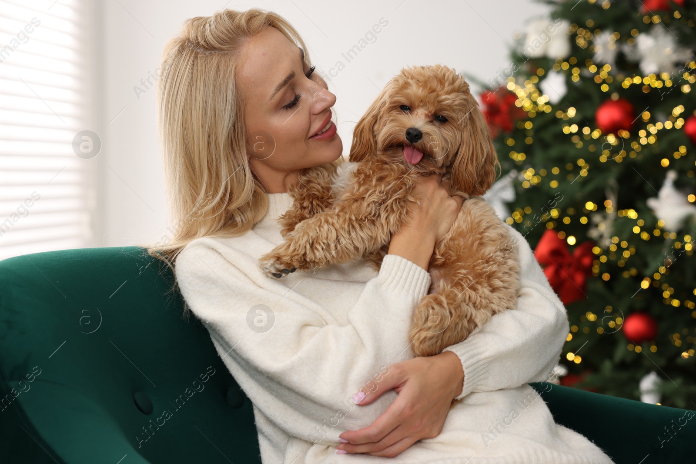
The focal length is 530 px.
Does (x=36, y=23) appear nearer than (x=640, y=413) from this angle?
No

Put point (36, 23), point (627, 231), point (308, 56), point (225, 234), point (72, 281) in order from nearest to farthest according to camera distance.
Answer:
point (72, 281) < point (225, 234) < point (308, 56) < point (627, 231) < point (36, 23)

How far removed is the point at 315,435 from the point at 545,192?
2.22 metres

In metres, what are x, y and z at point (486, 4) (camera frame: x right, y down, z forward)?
(1.05, -1.73, 3.99)

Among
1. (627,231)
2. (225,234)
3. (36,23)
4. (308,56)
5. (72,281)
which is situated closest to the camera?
(72,281)

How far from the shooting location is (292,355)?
137 centimetres

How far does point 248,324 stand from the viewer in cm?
143

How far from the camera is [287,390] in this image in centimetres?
140

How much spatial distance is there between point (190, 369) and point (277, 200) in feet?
2.06

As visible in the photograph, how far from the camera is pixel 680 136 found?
2.65 meters

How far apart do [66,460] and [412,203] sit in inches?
46.7

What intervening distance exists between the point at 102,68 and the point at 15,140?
3.45 ft

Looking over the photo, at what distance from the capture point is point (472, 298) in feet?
5.34

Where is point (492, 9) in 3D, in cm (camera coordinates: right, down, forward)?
(110, -169, 399)

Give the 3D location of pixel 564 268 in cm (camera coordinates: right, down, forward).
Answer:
(123, 21, 299)

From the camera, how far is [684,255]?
273cm

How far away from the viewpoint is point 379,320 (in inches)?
57.0

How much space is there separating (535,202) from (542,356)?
1713mm

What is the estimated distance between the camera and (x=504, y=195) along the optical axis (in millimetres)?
3756

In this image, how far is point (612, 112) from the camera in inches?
110

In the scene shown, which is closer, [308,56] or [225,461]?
[225,461]

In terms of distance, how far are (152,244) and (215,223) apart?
257mm

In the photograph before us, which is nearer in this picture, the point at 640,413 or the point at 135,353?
the point at 135,353
